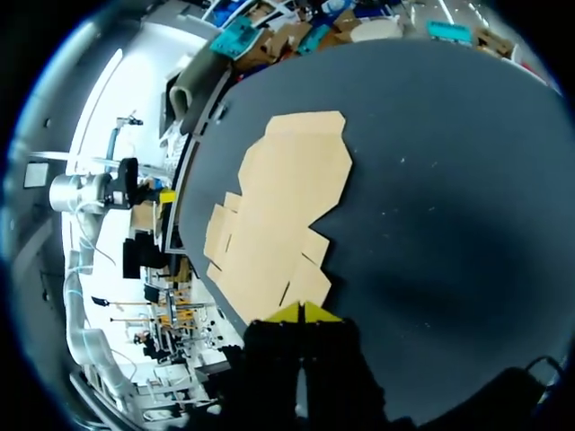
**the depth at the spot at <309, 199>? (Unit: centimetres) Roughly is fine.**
26

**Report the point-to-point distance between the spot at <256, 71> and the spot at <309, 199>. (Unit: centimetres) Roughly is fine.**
184

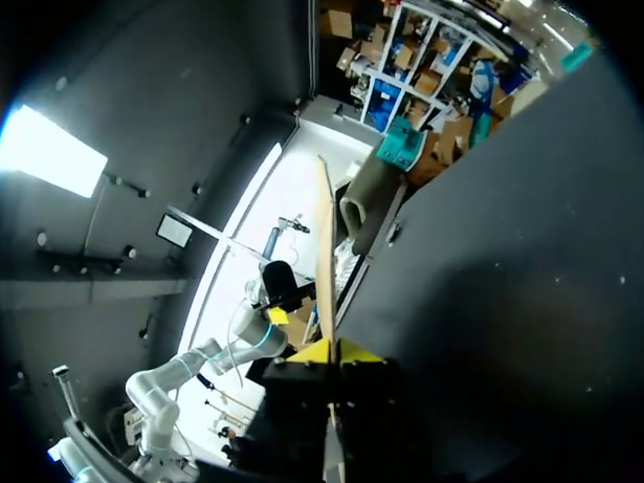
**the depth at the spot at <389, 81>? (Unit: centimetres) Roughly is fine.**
210

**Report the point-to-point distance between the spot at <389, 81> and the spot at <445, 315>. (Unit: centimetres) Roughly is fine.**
288

